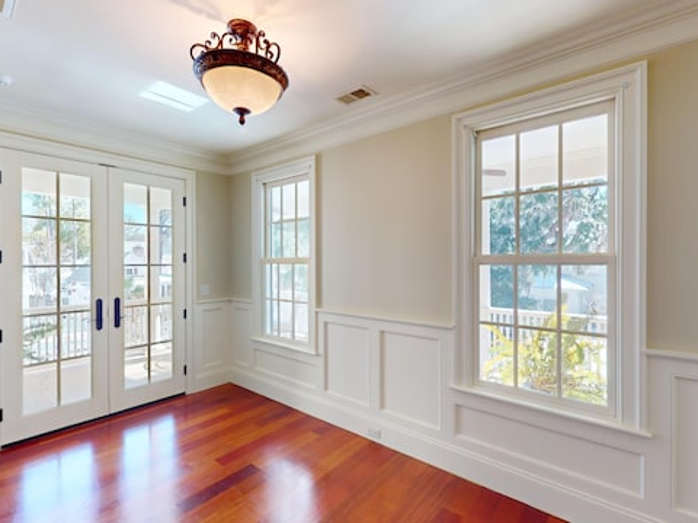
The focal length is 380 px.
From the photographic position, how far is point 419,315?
2.81 metres

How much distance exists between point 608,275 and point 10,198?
4.17 m

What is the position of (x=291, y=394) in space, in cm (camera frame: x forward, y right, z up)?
(371, -57, -132)

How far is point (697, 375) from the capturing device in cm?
183

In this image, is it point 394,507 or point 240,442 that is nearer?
point 394,507

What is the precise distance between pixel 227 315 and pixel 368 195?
7.87 feet

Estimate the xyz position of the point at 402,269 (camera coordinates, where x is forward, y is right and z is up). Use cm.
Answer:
(291, 41, -6)

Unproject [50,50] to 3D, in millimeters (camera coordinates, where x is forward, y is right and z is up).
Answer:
(2117, -1718, 1214)

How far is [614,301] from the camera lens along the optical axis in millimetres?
2056

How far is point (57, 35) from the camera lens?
198 cm

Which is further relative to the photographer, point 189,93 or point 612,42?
point 189,93

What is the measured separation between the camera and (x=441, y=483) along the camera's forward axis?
249 centimetres

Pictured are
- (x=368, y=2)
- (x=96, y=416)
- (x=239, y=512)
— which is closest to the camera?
(x=368, y=2)

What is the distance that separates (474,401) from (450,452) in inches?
16.7

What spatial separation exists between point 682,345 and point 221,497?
2670mm

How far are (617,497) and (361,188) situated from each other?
256 cm

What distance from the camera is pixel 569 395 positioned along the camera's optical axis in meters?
2.23

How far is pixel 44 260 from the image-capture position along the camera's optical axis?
10.0ft

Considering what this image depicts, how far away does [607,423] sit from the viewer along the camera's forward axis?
2035 millimetres

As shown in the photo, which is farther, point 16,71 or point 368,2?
point 16,71

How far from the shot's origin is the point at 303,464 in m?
2.69

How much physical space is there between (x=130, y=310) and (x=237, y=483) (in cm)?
204

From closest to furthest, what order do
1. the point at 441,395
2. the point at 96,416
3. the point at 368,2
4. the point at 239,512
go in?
1. the point at 368,2
2. the point at 239,512
3. the point at 441,395
4. the point at 96,416
